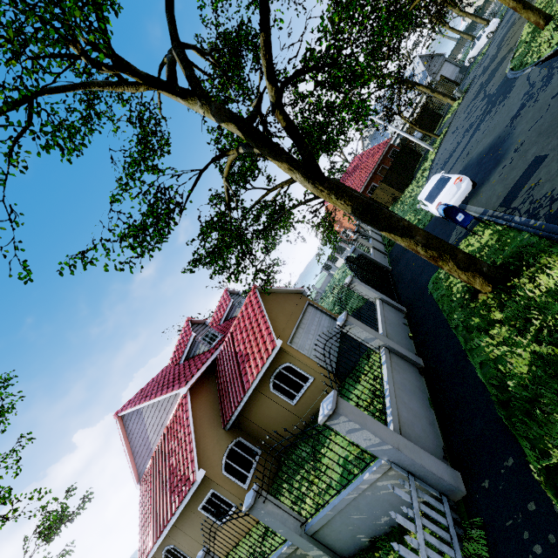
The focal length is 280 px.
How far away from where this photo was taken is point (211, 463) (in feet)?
42.7

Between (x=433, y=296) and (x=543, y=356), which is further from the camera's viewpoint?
(x=433, y=296)

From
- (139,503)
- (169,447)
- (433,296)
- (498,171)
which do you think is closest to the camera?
(433,296)

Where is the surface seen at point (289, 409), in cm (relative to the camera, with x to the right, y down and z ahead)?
(53, 638, 1365)

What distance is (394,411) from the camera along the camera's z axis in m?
5.43

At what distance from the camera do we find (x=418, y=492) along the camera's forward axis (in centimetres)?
429

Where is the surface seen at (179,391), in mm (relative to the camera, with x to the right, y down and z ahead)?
(-5426, 6089, 15164)

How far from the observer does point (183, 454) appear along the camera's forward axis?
13586 millimetres

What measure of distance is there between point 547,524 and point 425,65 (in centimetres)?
5002

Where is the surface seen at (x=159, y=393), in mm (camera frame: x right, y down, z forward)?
(-6838, 6540, 15914)

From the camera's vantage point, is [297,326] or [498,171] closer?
[498,171]

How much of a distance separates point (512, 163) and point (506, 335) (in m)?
7.46

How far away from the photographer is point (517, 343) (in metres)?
5.00

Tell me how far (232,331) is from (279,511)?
11.2 m

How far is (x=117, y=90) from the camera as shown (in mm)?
8039

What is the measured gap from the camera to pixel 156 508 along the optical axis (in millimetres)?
15406

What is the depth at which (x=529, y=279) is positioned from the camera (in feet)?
18.9

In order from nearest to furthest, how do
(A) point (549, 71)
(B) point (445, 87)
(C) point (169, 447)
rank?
(A) point (549, 71) → (C) point (169, 447) → (B) point (445, 87)

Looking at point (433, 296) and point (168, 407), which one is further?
point (168, 407)

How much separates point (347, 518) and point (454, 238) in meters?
9.44

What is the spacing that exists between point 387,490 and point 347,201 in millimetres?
5772

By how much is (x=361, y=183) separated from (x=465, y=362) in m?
31.7

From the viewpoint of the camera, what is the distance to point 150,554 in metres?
15.3
